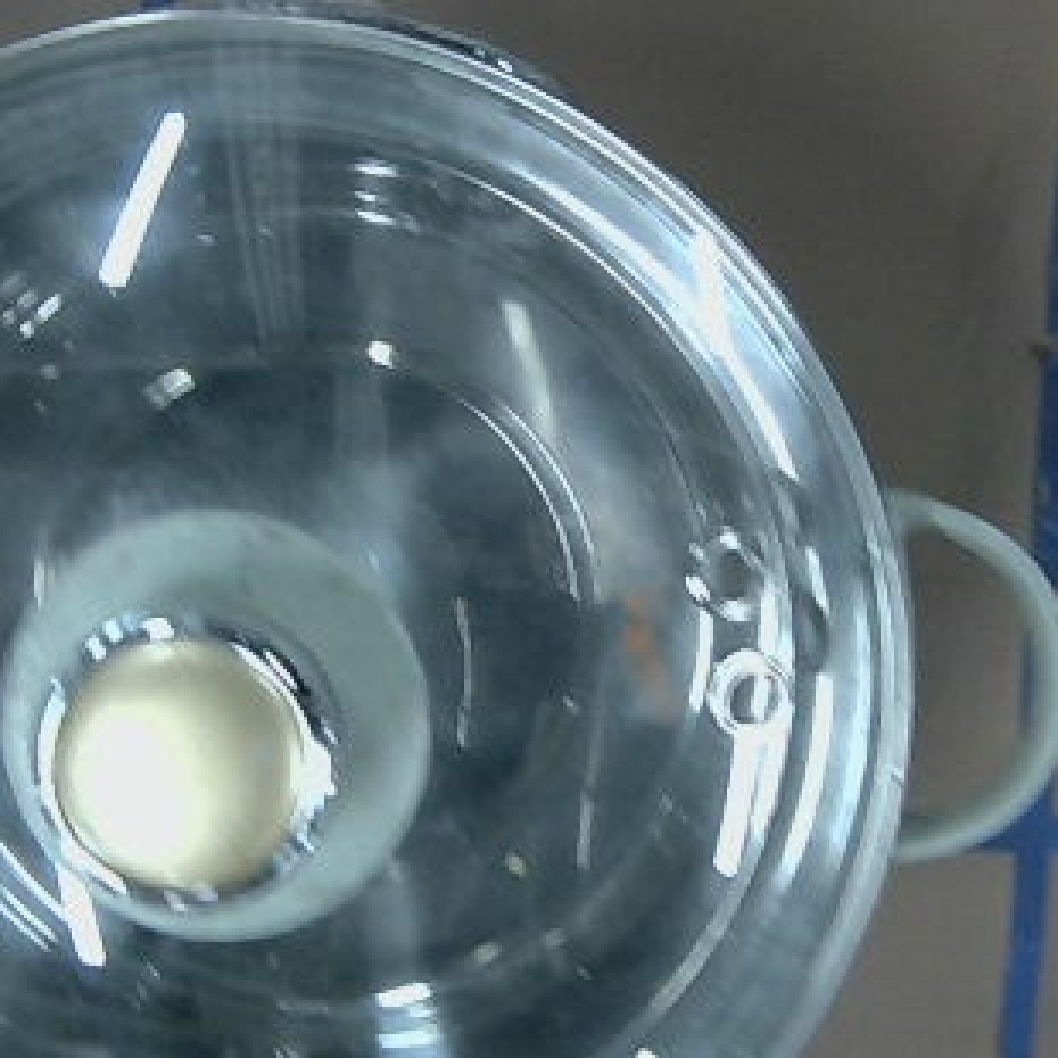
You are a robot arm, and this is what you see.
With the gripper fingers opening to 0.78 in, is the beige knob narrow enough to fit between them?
No.
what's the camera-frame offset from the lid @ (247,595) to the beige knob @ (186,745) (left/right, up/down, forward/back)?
0.2 in left, 0.8 in down, 0.8 in back.
